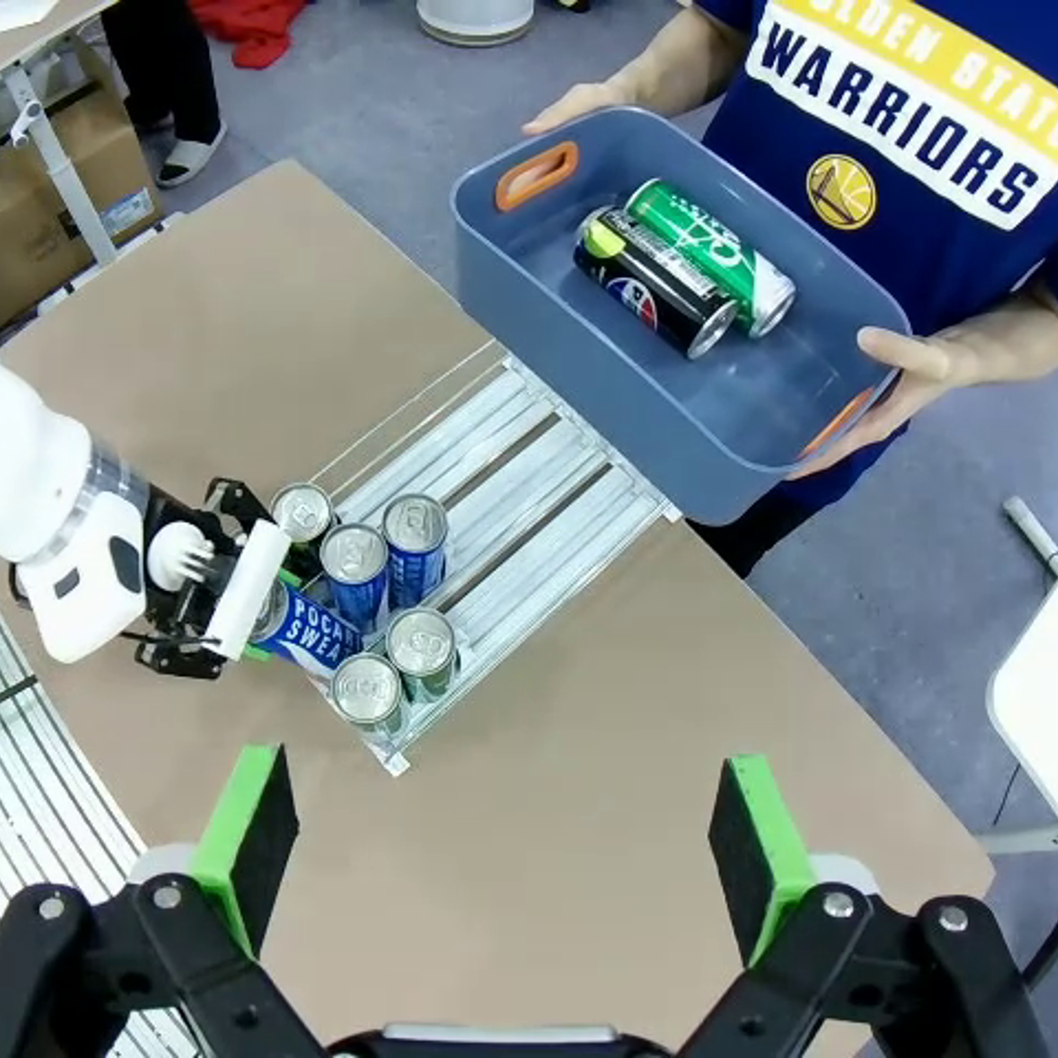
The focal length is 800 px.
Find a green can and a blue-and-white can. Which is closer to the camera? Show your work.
Green can: at (660, 208), depth ≈ 51.8 cm
Blue-and-white can: at (415, 519), depth ≈ 61.5 cm
Compare the depths: 51.8 < 61.5
Answer: green can
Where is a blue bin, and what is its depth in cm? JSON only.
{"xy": [583, 342], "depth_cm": 47.4}
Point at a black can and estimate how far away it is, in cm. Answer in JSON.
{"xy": [620, 254], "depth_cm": 51.5}
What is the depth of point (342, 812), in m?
0.67
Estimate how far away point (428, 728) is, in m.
0.70
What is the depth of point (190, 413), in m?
0.80
